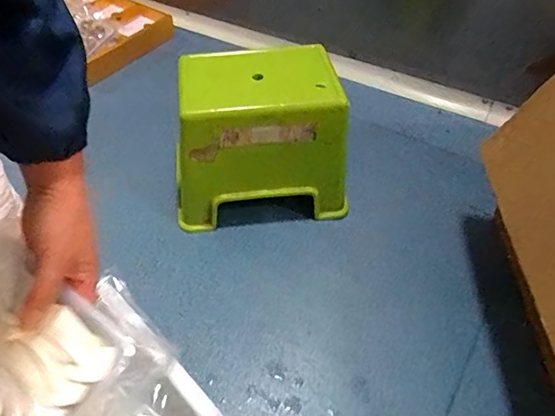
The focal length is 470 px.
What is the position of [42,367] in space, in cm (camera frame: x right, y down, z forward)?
(-17.2, 11.6, 33.7)

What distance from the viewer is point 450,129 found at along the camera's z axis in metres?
1.24

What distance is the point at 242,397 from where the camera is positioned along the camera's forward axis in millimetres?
772

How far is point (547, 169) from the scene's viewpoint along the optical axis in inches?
39.89

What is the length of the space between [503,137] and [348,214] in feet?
1.24

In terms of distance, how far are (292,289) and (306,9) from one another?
0.79 m

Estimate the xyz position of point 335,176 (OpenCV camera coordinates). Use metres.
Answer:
(0.116, -0.064, 0.959)

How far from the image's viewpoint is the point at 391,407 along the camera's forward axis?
0.80 metres

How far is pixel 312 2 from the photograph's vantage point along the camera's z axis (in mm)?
1247

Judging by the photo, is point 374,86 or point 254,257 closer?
point 254,257

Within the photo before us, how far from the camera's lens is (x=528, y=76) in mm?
1163

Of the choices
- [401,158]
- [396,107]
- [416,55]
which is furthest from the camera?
[416,55]

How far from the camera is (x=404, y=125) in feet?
4.09

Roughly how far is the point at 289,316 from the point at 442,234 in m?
0.39

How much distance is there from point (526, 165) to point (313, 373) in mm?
649

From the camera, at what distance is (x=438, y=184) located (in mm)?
1120

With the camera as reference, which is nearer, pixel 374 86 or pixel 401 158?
pixel 401 158

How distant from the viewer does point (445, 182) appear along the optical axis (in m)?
1.12

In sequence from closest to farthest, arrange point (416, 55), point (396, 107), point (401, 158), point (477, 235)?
point (477, 235)
point (401, 158)
point (396, 107)
point (416, 55)

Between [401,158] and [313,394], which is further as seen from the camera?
[401,158]

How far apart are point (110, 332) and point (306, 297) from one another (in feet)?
1.94

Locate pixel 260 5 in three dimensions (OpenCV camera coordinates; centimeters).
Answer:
(-4.9, -59.2, 132.5)

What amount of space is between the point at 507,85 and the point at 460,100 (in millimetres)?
110
